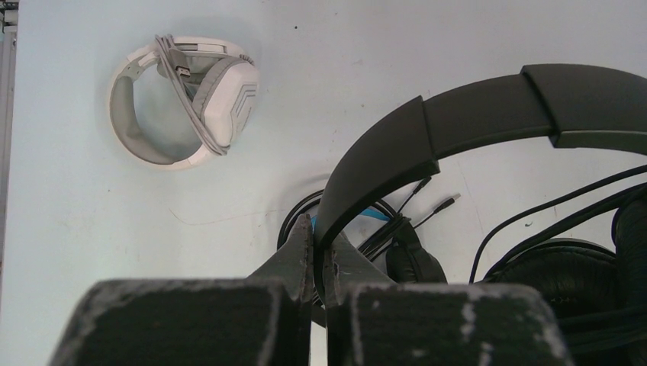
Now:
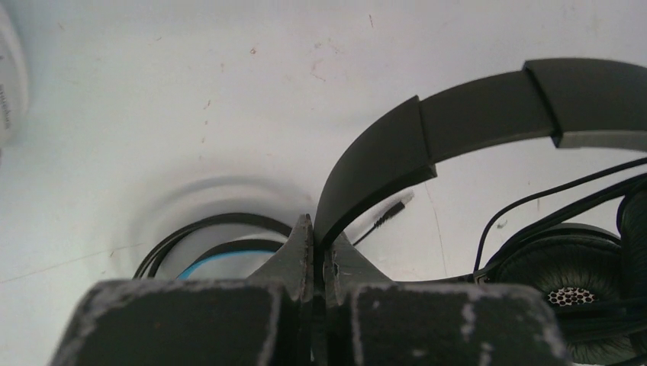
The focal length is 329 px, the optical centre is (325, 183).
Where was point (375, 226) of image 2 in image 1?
[432, 214]
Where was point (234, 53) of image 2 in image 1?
[352, 106]
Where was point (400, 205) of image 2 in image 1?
[451, 201]
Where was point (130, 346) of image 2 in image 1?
on the gripper
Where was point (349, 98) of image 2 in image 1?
hidden
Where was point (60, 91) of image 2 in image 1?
[260, 121]
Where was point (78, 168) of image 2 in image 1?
[260, 161]
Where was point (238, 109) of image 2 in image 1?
[351, 135]
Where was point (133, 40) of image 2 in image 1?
[301, 98]
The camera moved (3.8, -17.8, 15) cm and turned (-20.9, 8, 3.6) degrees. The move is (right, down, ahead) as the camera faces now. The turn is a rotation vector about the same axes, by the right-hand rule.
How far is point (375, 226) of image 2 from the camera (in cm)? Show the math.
Same point in image 1: (432, 214)
Lens distortion: small
With the camera's turn undone = (432, 214) rotated by (20.9, -8, -3.6) degrees = (383, 87)
Disparity in y = 87 − 226 = -139 px
Pixels from centre = 87 − 183 = -96 px
Depth = (focal length × move down − pixels from centre × move ahead) / disparity = (329 × (-17.8) − (-96) × 15) / (-139) = (-5856.2 − (-1440)) / (-139) = -4416.2 / (-139) = 31.8 cm
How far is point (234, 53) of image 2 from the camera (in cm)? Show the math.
Same point in image 1: (352, 106)
Lens distortion: small
With the camera's turn undone = (352, 106) rotated by (20.9, -8, -3.6) degrees = (296, -40)
Disparity in y = -40 − 53 = -93 px
Pixels from centre = -40 − 183 = -223 px
Depth = (focal length × move down − pixels from centre × move ahead) / disparity = (329 × (-17.8) − (-223) × 15) / (-93) = (-5856.2 − (-3345)) / (-93) = -2511.2 / (-93) = 27.0 cm
